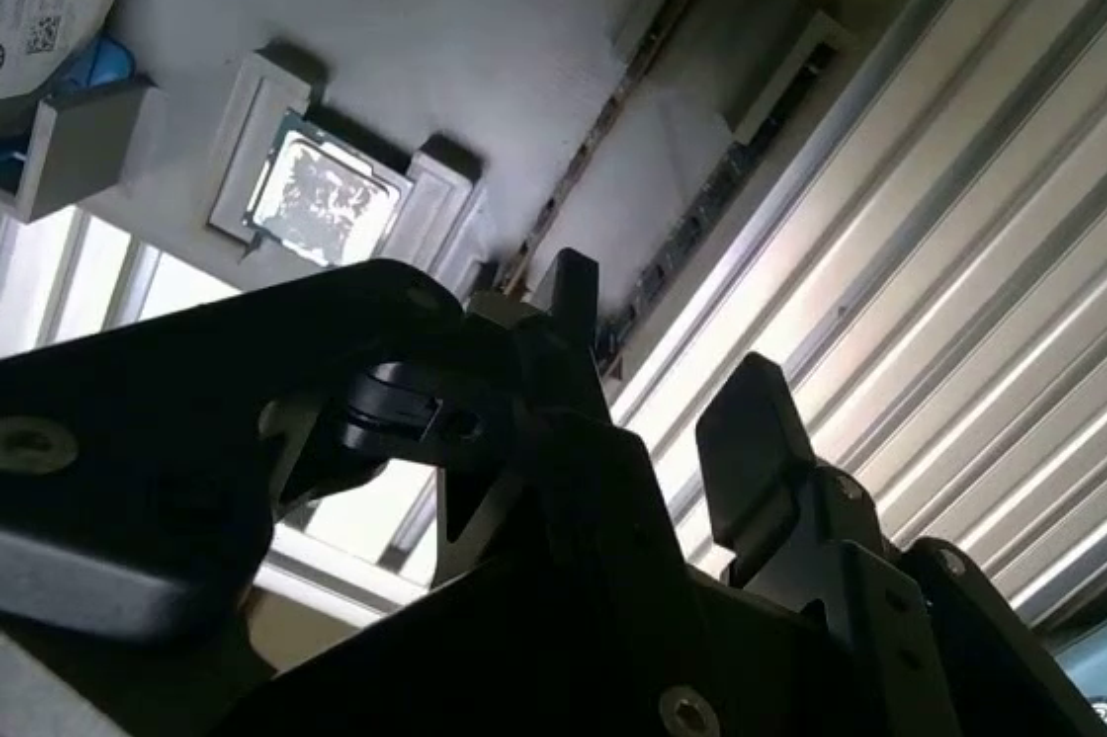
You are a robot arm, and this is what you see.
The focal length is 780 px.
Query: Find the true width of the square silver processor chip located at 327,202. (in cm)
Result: 3.6 centimetres
